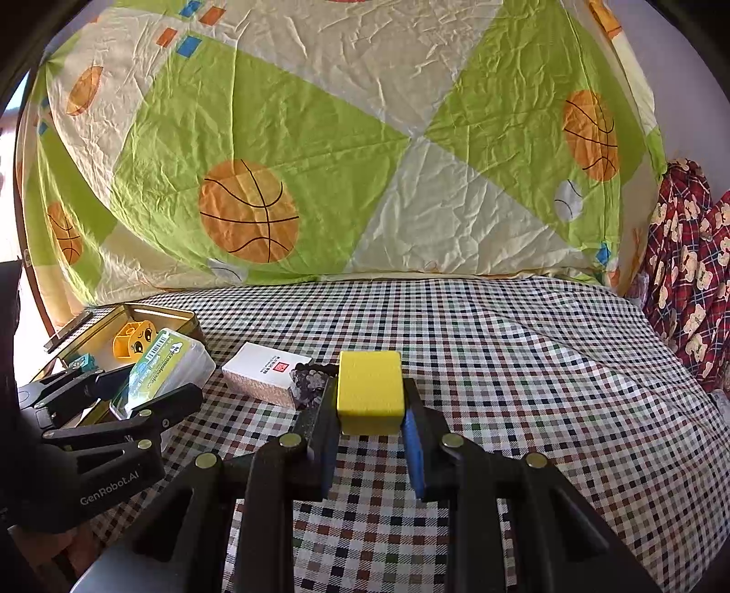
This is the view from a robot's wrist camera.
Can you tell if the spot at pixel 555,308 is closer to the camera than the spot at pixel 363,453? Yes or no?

no

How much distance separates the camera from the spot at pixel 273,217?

35.4 centimeters

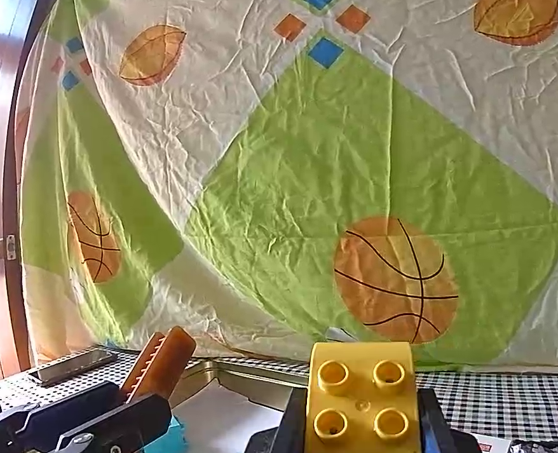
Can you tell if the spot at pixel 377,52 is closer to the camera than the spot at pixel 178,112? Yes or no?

yes

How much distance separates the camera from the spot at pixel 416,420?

8.8 centimeters

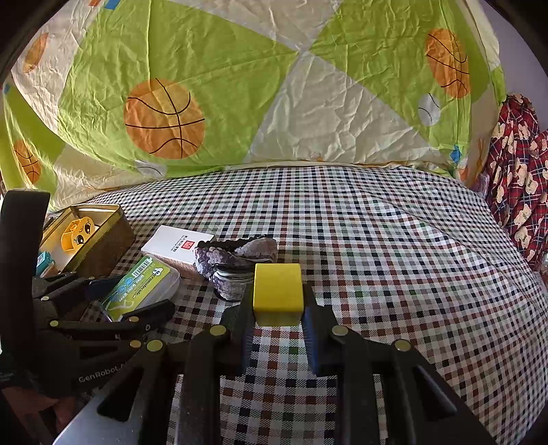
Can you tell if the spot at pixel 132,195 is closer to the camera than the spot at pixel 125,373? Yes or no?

no

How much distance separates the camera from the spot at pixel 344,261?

19.4 centimeters

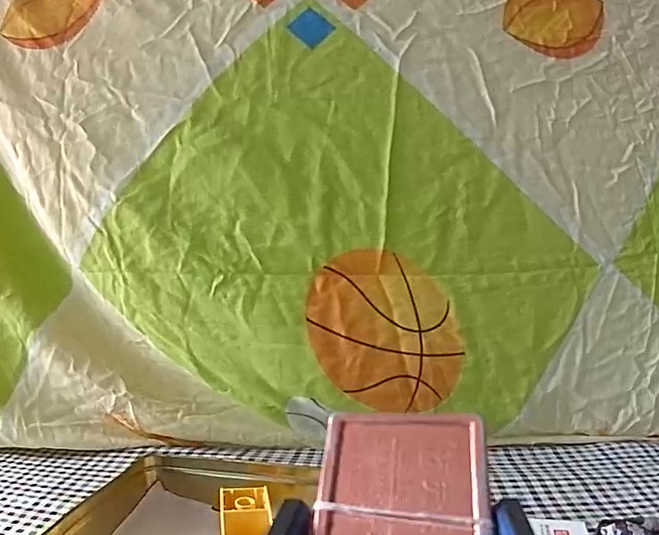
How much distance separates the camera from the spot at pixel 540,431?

47.3 centimeters

